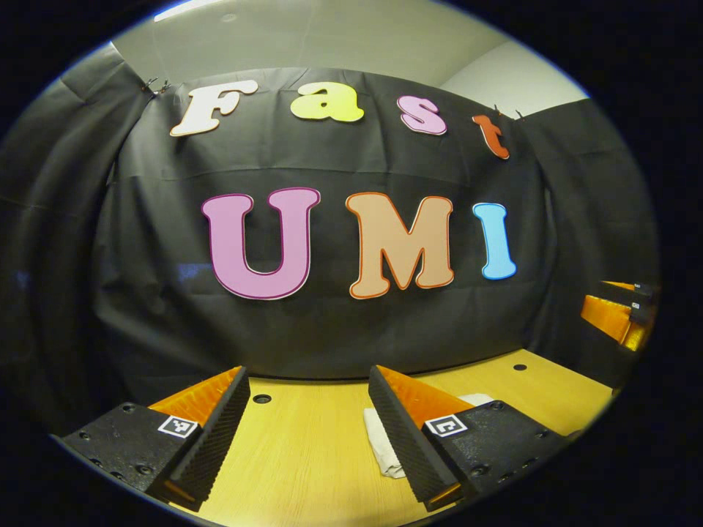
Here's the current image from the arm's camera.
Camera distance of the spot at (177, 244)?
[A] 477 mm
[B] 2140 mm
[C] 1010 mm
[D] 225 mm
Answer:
[A]
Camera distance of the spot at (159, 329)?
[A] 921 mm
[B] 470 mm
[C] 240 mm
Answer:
[B]
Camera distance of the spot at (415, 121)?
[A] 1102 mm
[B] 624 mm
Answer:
[B]
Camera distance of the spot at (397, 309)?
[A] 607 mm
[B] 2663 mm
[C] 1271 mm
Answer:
[A]
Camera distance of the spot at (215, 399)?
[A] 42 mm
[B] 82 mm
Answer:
[B]
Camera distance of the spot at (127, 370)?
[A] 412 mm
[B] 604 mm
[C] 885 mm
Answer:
[A]
